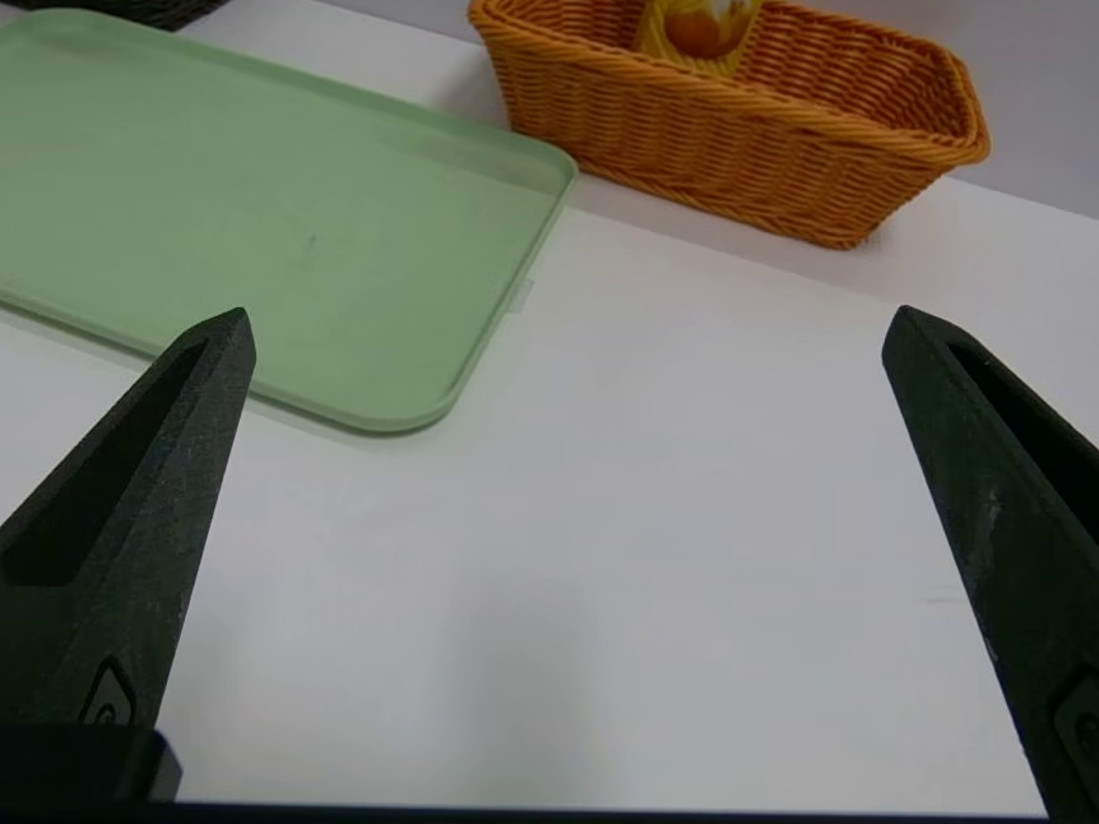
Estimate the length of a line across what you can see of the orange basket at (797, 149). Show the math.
Physical size ≈ 25.7 cm
Opposite edges: (480, 34), (958, 164)
Size in pixels = √((958 − 480)² + (164 − 34)²) = 495 px
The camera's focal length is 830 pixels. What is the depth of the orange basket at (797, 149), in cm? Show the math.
Distance = focal length × physical size / size in pixels = 830 × 25.7 / 495 = 43.1 cm
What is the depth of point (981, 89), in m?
0.564
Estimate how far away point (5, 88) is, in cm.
48.8
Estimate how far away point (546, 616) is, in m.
0.278
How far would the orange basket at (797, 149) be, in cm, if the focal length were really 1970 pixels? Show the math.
Distance = focal length × physical size / size in pixels = 1970 × 25.7 / 495 = 102.3 cm
